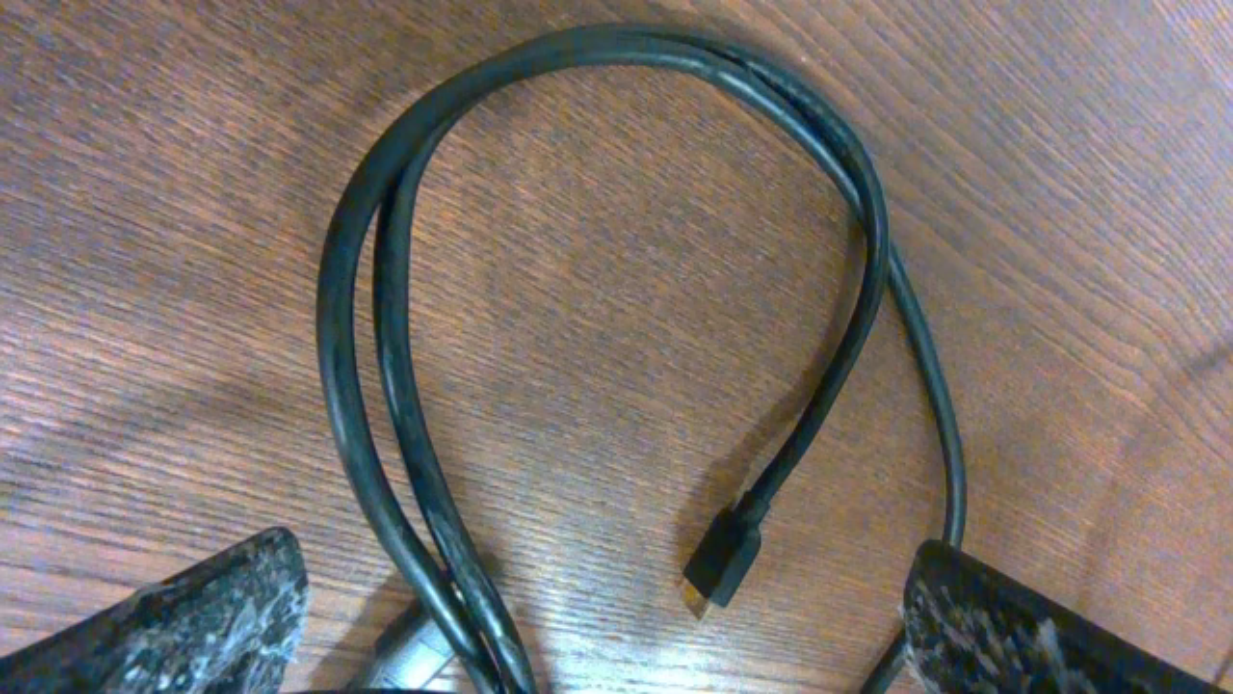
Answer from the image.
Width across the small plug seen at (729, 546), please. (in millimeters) 14 millimeters
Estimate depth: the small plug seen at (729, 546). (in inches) 6.5 inches
